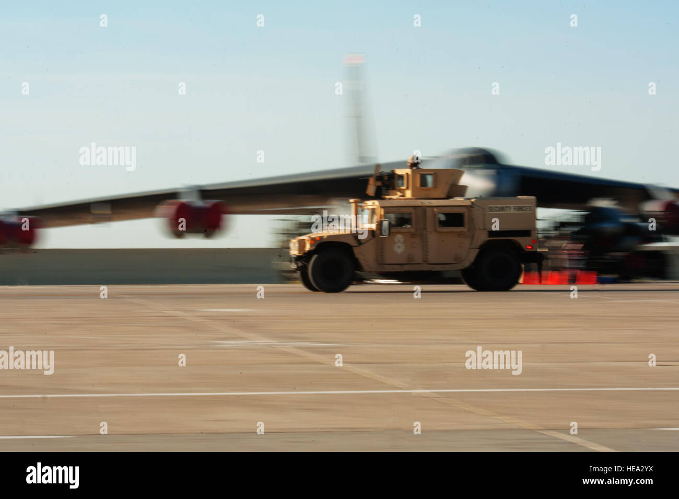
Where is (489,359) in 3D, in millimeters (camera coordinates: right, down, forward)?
(1506, 1104, 9922)

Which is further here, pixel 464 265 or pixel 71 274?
pixel 71 274

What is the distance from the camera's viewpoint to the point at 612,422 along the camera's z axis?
20.8 feet

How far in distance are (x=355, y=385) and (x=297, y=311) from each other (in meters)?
8.81

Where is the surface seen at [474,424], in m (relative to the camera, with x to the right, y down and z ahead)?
(0.87, 1.12, 6.32)

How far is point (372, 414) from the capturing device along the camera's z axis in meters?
6.70

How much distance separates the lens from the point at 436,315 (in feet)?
51.6

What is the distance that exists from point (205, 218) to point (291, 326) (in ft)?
47.0

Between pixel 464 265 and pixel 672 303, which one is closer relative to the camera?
pixel 672 303

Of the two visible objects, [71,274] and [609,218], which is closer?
[609,218]

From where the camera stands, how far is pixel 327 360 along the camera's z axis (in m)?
9.80

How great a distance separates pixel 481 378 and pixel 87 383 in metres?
3.36

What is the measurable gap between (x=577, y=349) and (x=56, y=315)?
28.7ft

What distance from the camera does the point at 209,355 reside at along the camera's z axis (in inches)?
404

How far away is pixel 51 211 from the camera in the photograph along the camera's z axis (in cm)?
3416

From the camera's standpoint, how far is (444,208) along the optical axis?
23.3 meters

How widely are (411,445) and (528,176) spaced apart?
26.6m

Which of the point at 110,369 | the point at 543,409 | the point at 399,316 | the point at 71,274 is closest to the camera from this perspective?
the point at 543,409

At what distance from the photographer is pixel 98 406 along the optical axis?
7.01m

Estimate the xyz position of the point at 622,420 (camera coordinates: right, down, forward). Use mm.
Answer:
(1850, 1117, 6449)

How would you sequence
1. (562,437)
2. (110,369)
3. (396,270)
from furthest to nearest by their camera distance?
(396,270) > (110,369) > (562,437)

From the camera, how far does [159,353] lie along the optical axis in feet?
34.2
